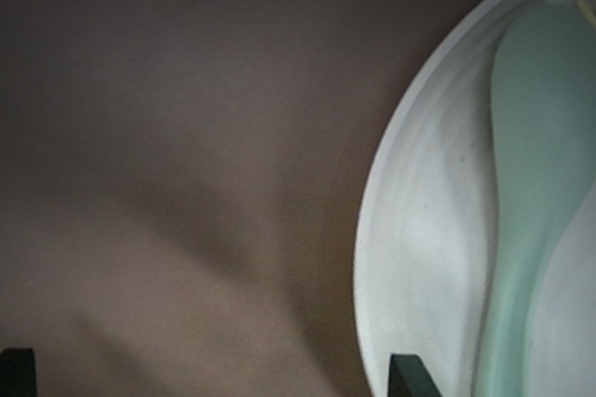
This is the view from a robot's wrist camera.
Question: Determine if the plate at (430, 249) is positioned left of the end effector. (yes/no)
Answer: No

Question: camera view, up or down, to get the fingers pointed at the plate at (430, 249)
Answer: Up.

